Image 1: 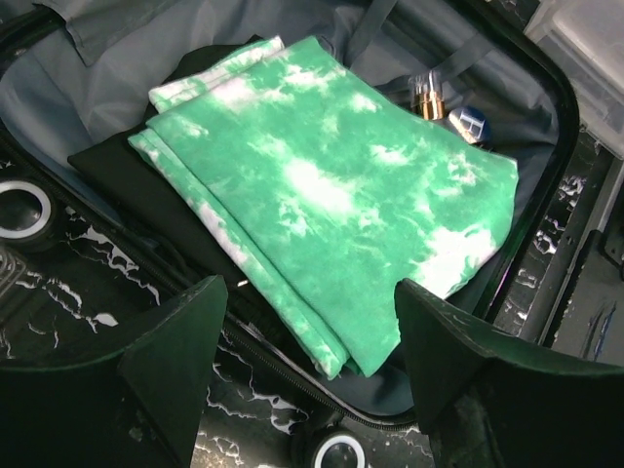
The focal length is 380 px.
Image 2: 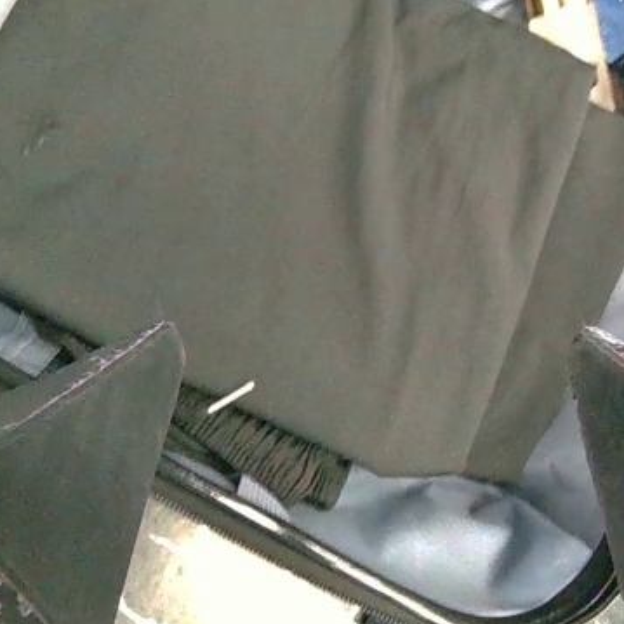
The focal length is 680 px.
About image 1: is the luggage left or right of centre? left
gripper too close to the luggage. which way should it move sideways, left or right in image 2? left
